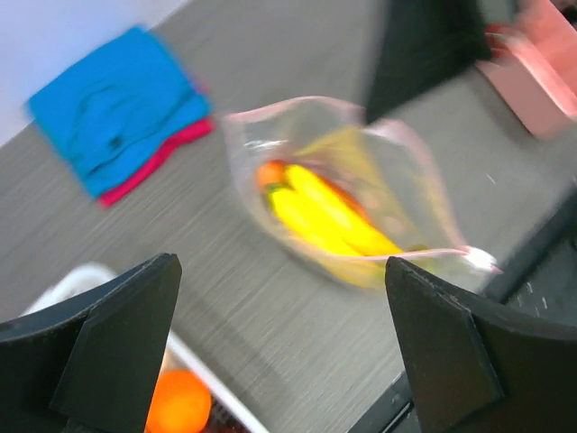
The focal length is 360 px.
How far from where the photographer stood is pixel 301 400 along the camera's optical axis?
492mm

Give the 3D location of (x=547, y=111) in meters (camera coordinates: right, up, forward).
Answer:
(0.379, 0.157, 0.513)

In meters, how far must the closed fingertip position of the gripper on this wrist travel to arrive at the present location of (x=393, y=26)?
0.15

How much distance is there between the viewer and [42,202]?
567 mm

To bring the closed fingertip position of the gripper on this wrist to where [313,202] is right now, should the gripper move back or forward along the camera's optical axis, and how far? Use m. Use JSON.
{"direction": "forward", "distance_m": 0.231}

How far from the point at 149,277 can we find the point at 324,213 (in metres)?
0.28

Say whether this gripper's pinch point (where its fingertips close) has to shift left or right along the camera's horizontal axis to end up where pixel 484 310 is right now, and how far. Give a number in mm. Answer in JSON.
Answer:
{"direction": "right", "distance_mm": 51}

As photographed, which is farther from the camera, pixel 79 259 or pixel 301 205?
pixel 79 259

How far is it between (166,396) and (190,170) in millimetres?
331

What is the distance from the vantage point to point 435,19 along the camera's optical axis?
0.20 meters

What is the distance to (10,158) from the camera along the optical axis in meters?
0.58

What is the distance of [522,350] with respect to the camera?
0.06m

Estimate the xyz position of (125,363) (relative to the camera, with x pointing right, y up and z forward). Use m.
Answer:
(-0.046, -0.041, 0.099)

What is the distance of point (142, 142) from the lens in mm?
557

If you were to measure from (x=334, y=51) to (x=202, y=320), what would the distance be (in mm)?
497

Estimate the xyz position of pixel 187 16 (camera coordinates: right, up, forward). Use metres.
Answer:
(-0.185, 0.368, 0.640)

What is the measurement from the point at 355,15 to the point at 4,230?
69.3 centimetres

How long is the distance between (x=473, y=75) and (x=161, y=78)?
0.52 m

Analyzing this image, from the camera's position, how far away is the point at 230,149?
58.0 cm

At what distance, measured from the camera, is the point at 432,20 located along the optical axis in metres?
0.20

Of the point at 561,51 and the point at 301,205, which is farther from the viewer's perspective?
the point at 561,51

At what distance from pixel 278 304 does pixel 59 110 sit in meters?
0.46

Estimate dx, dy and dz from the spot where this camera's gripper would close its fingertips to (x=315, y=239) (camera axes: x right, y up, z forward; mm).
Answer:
(31, -4, 234)

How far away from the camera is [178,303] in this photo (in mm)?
526

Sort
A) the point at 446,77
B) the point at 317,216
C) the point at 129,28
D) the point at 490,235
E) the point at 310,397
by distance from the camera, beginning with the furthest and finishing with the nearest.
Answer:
the point at 129,28
the point at 490,235
the point at 310,397
the point at 317,216
the point at 446,77

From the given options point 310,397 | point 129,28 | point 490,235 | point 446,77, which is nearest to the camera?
point 446,77

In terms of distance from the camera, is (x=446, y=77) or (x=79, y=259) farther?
(x=79, y=259)
